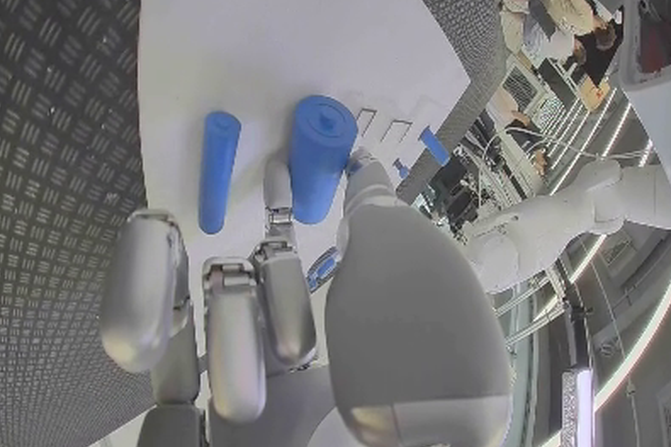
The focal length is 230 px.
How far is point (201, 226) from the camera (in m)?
0.104
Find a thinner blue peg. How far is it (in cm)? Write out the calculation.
Location: (218, 170)
Opposite edges: (213, 234), (223, 112)
Span in pixels = √((223 − 213)² + (234 − 112)²) = 122 px
True span ≈ 4.8 cm
Distance from the camera = focal length × true span ÷ span in pixels = 230 × 4.8 ÷ 122 = 9.0 cm
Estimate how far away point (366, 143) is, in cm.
15.8
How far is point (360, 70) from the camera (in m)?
0.122
